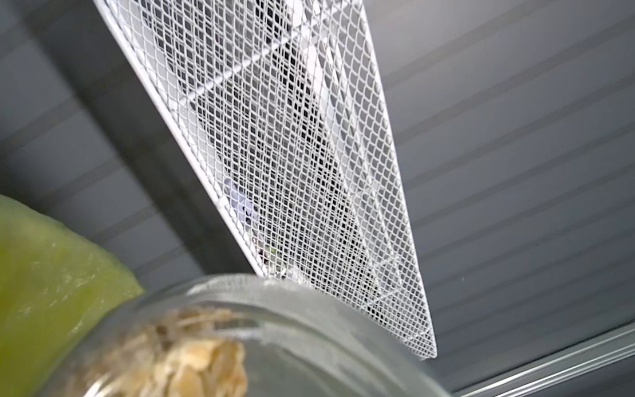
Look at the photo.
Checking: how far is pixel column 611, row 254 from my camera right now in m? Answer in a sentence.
The depth is 0.608 m.
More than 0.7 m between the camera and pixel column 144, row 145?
no
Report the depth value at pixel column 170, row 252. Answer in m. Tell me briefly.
About 0.383 m.
